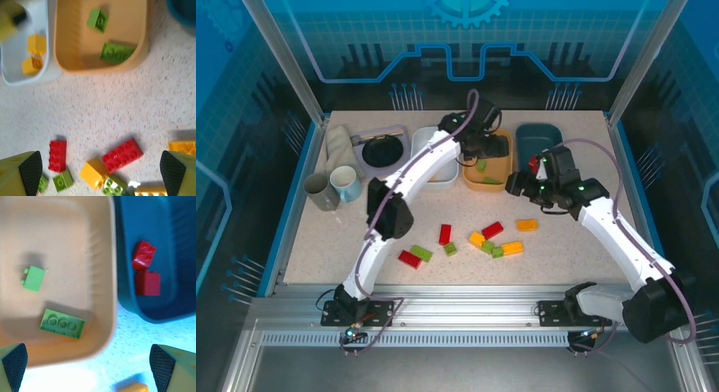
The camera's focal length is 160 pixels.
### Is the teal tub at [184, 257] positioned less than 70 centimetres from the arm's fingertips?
Yes.

